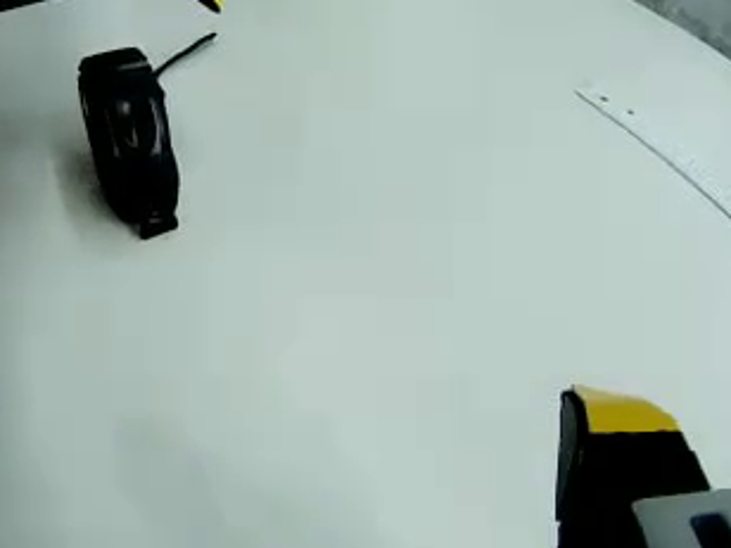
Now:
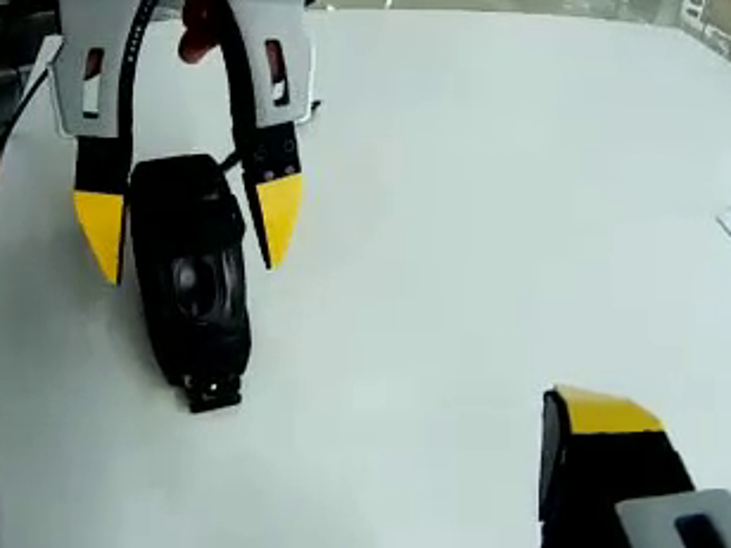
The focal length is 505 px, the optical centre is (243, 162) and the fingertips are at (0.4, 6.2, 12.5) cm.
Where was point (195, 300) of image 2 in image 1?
[134, 127]
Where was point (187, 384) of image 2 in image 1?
[134, 217]
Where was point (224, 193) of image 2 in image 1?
[149, 68]
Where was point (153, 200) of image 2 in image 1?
[101, 86]
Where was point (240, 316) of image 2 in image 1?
[170, 155]
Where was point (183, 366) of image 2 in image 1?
[129, 200]
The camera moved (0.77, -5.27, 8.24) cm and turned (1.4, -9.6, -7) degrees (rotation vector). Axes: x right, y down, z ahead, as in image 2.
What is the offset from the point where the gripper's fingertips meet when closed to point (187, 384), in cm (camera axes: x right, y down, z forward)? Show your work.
Match in image 1: (134, 217)
Lens distortion: too large to triangulate
Depth by eye ≈ 20.6 cm
Right of the camera ≈ -2.4 cm
Down from the camera ≈ 9.8 cm
From the fingertips = (right, down, depth) - fingertips = (-2.4, 9.8, 20.6) - (0.4, 6.2, 12.5) = (-2.8, 3.6, 8.1) cm
Between the fingers? no
